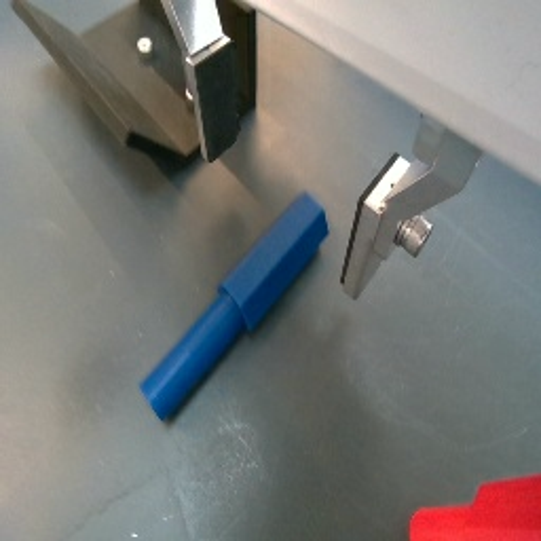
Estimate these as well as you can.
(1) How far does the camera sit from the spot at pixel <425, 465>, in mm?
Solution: 134 millimetres.
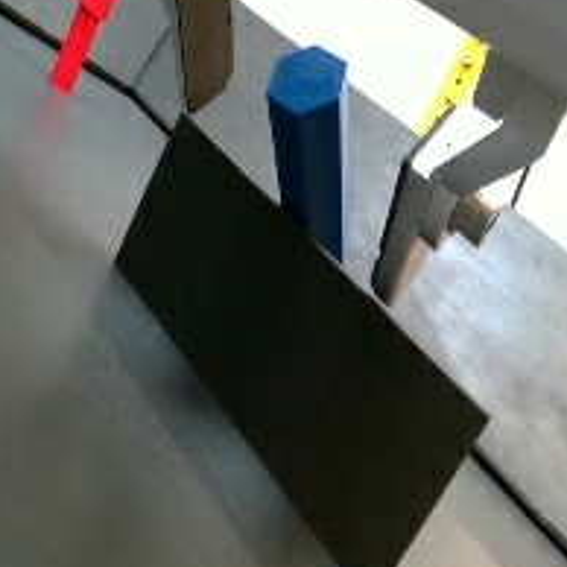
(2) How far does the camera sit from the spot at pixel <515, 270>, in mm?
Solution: 404 millimetres.
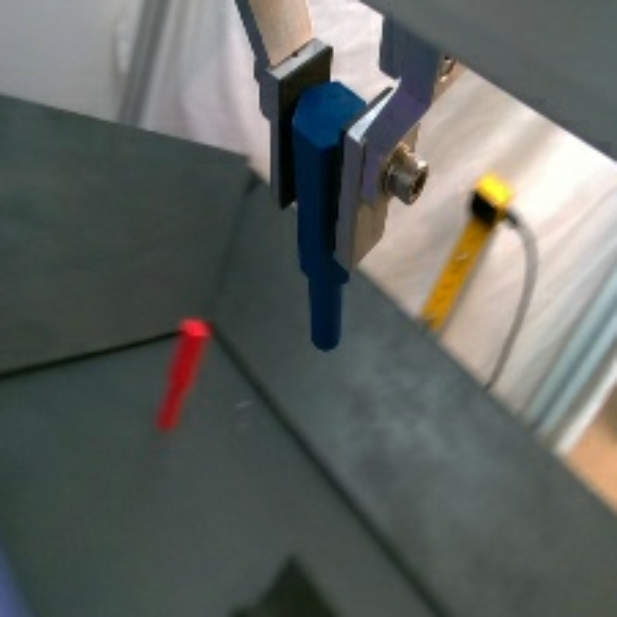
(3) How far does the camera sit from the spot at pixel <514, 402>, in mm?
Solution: 679 millimetres.
